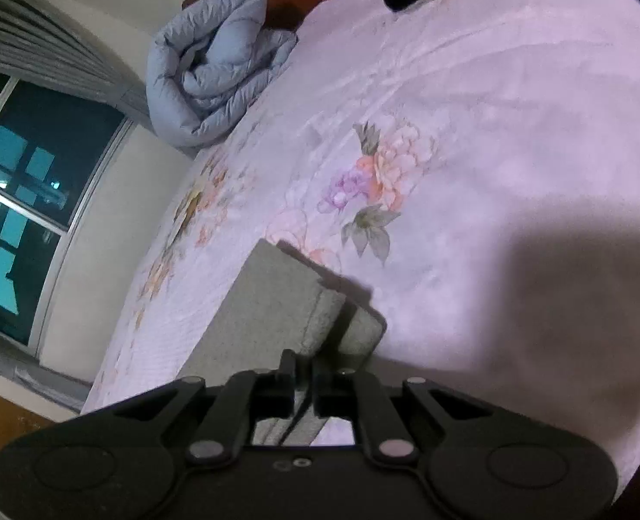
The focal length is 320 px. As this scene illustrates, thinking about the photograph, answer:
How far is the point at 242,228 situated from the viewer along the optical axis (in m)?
0.371

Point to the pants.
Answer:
(268, 316)

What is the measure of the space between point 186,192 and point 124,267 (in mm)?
987

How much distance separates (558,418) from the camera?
0.247ft

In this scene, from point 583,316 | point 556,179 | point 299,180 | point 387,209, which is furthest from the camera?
point 299,180

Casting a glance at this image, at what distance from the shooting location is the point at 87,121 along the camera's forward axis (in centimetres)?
138.5

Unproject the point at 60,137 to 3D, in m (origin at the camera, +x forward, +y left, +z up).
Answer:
(1.323, 1.486, 0.758)

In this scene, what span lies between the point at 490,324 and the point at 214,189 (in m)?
0.586

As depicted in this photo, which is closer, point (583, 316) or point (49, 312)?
point (583, 316)

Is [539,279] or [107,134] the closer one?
[539,279]

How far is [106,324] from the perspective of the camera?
1585 mm

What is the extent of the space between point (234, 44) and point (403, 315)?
88.0cm

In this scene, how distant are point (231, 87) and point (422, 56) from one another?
0.681m

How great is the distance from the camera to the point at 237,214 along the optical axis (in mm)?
414

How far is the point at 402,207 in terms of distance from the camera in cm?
18.2

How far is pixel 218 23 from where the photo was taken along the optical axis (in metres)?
0.686

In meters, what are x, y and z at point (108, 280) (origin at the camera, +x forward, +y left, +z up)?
(1.572, 1.213, -0.098)

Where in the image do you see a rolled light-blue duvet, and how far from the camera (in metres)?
[216,73], 0.736 metres

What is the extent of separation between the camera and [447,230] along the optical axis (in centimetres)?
15.0
